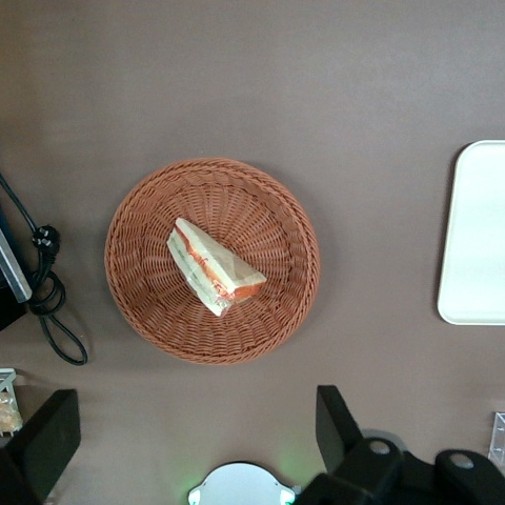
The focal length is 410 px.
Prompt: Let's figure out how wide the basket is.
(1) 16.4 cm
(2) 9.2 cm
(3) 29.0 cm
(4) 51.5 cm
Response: 3

